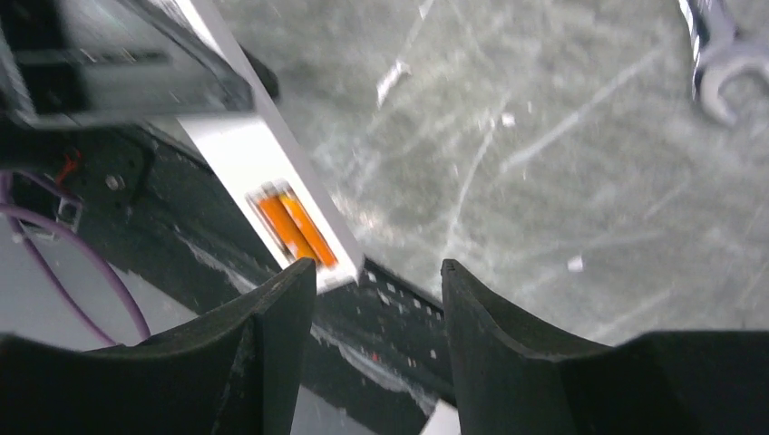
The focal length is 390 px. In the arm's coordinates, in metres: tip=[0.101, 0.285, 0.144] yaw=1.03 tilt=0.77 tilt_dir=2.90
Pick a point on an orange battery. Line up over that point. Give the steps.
Orange battery: pixel (289, 201)
Where the gripper would land: (439, 214)
Offset right in the image ≈ -0.049 m
Offset up in the image ≈ 0.021 m
Image right, in the arm's axes = (cos(yaw), sin(yaw)) = (cos(1.03), sin(1.03)) = (0.515, 0.857)
Image up, in the arm's axes = (-sin(yaw), cos(yaw)) = (-0.857, 0.515)
Move = offset right × image right + offset up × image up = -0.049 × (0.515, 0.857) + 0.021 × (-0.857, 0.515) = (-0.043, -0.031) m
Target = tip + move = (0.101, 0.285) + (-0.043, -0.031) = (0.058, 0.254) m
Length of the move = √((-0.043)² + (-0.031)²) = 0.053 m
Lined up before moving (within 0.02 m)? 0.053 ≥ 0.02, so no
